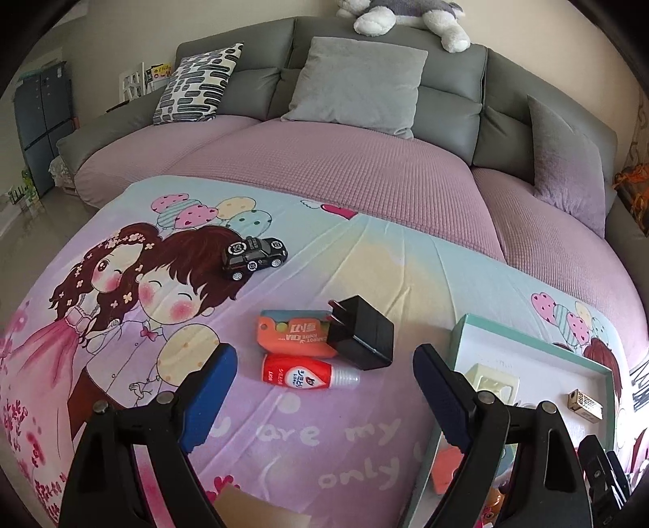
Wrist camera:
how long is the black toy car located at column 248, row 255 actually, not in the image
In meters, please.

0.068 m

